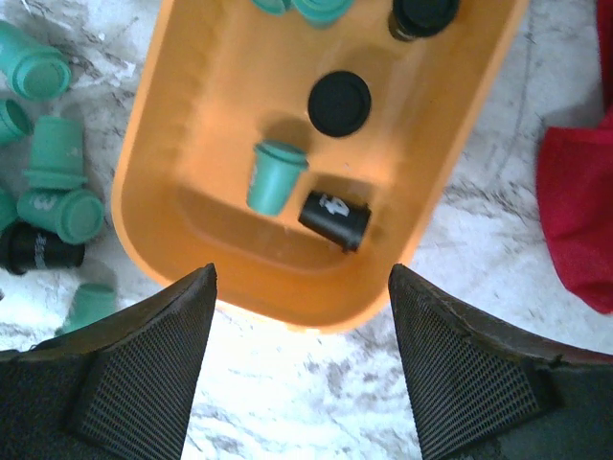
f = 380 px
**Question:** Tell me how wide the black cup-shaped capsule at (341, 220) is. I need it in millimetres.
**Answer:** 26 millimetres

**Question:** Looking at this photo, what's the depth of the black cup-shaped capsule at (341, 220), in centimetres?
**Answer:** 23.8 centimetres

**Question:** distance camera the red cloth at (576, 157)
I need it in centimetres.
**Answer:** 24.1 centimetres

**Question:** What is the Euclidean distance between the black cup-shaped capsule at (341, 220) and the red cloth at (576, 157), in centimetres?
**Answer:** 15.8 centimetres

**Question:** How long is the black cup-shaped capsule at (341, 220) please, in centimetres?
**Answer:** 4.1 centimetres

